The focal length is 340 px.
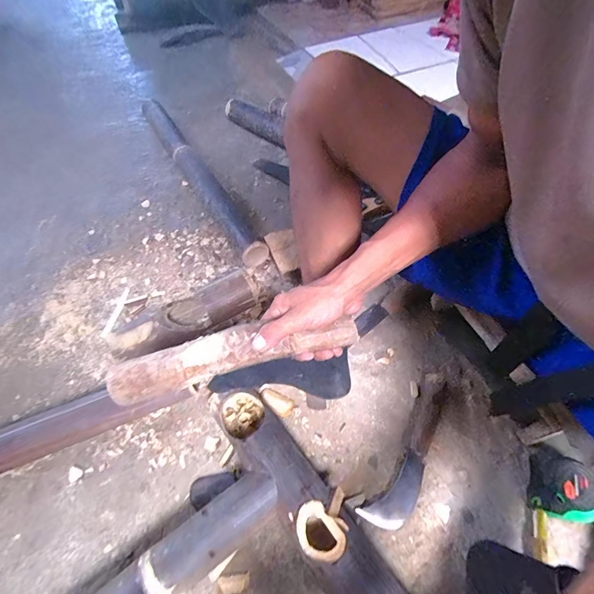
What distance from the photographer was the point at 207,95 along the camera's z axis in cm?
139.1

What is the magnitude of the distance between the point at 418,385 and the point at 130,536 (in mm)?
480

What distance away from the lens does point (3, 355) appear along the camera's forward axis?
2.066 feet

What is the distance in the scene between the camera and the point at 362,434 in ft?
1.752

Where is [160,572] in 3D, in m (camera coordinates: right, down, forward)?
(-0.158, 0.317, 0.387)

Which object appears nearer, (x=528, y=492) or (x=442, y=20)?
(x=528, y=492)

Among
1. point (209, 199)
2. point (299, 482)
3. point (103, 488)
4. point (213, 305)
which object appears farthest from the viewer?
point (209, 199)

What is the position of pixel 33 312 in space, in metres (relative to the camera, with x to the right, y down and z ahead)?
(-0.536, 0.032, 0.682)

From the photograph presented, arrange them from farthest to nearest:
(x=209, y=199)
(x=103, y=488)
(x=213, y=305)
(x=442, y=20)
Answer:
1. (x=442, y=20)
2. (x=209, y=199)
3. (x=213, y=305)
4. (x=103, y=488)

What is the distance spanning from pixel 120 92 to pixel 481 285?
134.7 cm

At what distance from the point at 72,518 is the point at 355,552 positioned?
0.396 m

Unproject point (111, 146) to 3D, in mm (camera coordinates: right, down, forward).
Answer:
(-544, -440, 985)

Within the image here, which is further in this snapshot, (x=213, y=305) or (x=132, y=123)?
(x=132, y=123)

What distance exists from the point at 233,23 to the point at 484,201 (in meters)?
2.029

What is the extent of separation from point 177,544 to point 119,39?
1981 millimetres

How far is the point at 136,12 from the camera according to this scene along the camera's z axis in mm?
1566

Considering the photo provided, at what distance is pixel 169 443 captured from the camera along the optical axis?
0.531 meters

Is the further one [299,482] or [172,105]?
[172,105]

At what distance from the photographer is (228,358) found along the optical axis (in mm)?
379

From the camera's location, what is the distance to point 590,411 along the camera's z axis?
332mm

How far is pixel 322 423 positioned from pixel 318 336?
0.726 ft

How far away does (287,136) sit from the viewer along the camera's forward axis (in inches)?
19.87

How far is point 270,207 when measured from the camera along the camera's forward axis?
865 mm
